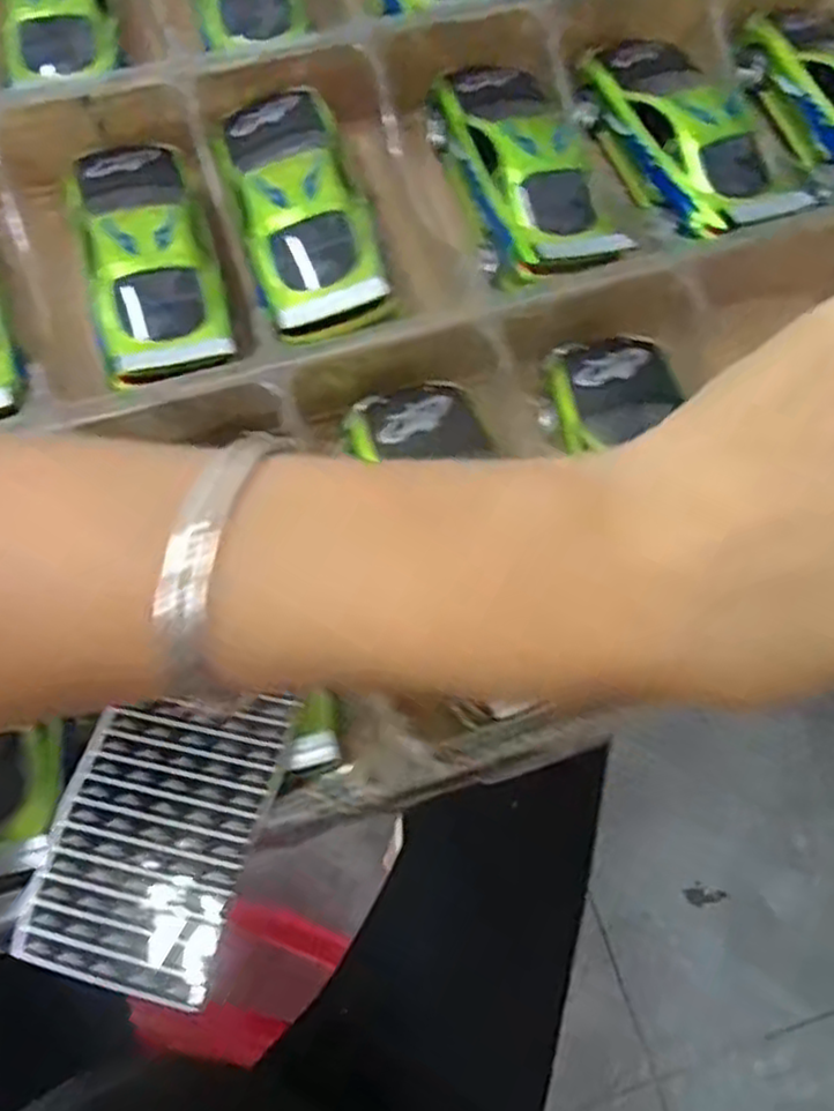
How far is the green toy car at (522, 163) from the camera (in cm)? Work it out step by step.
Endpoints: (464, 68), (576, 272)
Physical span ≈ 10.0 cm
Span in the image = √((576 − 464)² + (272 − 68)²) = 233 px
Focal length ≈ 800 px
Distance from the camera = focal length × physical span / span in the image = 800 × 10.0 / 233 = 34.3 cm
